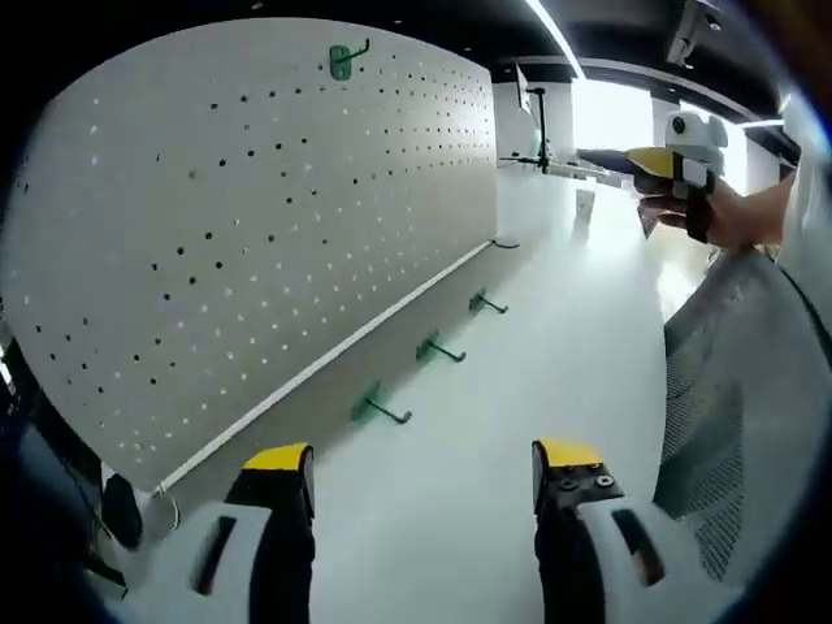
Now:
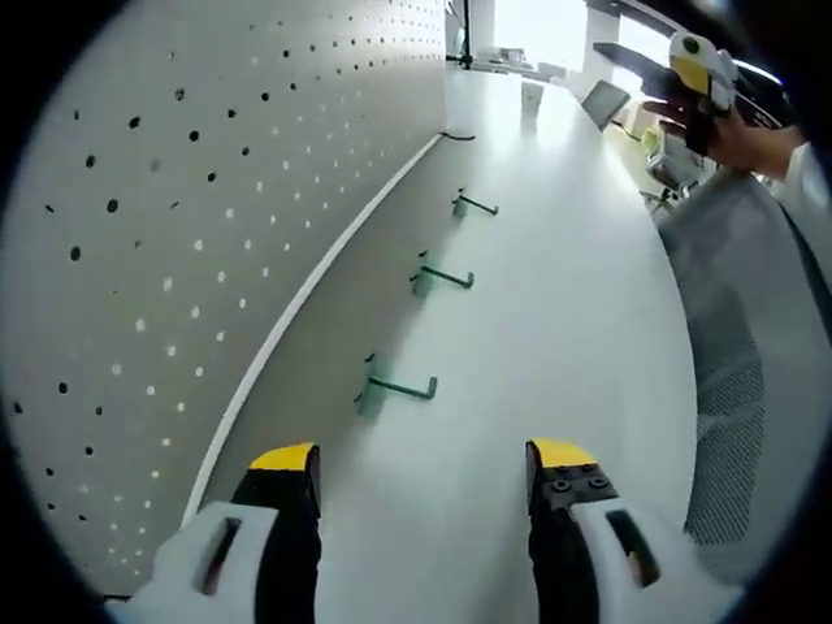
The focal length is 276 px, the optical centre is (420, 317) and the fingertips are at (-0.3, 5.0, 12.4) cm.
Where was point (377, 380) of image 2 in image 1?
[372, 402]
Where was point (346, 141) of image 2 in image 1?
[395, 244]
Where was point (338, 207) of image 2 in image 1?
[370, 300]
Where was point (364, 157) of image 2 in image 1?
[411, 259]
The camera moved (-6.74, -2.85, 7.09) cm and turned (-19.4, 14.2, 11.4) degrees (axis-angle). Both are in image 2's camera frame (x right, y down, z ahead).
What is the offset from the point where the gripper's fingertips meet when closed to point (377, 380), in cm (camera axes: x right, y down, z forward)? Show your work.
Match in image 1: (372, 402)
Lens distortion: small
With the camera's turn undone = (372, 402) rotated by (19.4, -14.2, -11.4) degrees = (311, 323)
Disparity in x = 311 - 377 = -66 px
Pixels from centre = 311 - 420 = -109 px
Depth = (focal length * move right - pixels from centre * move ahead) / disparity = (276 * (-6.74) - (-109) * 7.09) / (-66) = (-1860.24 - (-772.81)) / (-66) = -1087.43 / (-66) = 16.5 cm
Right of the camera ~ -2.7 cm
Down from the camera ~ 3.9 cm
Offset = (right, down, depth) - fingertips = (-2.7, 3.9, 16.5) - (-0.3, 5.0, 12.4) = (-2.4, -1.1, 4.1) cm
Between the fingers? no
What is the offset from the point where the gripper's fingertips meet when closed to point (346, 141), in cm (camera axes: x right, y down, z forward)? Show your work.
Match in image 1: (395, 244)
Lens distortion: too large to triangulate
Depth by eye ~ 19.1 cm
Right of the camera ~ -6.2 cm
Down from the camera ~ -14.9 cm
Offset = (right, down, depth) - fingertips = (-6.2, -14.9, 19.1) - (-0.3, 5.0, 12.4) = (-5.9, -19.9, 6.7) cm
Between the fingers? no
